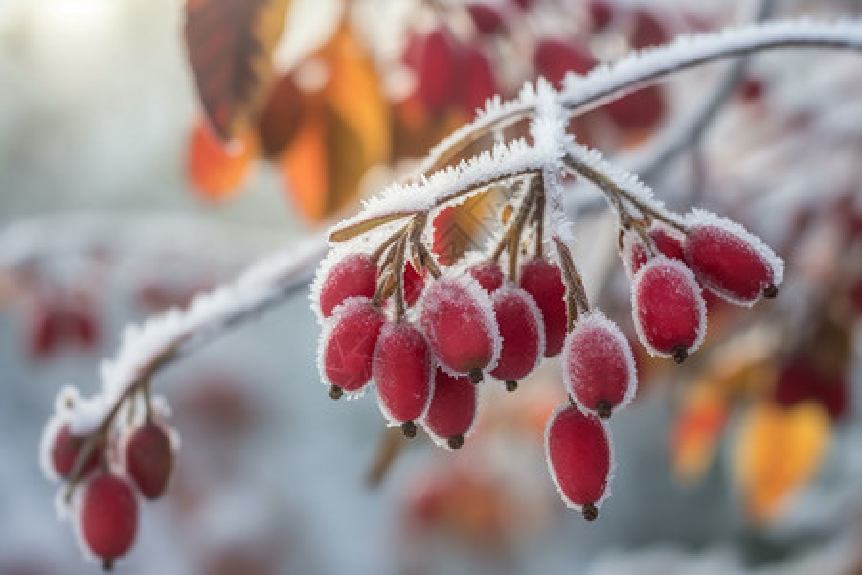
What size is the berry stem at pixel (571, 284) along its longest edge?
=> ~10 mm
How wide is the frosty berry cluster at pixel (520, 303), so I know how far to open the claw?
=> ~52 mm
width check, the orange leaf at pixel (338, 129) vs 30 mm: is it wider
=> no
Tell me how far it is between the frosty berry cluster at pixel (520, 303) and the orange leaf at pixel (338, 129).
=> ~151 mm
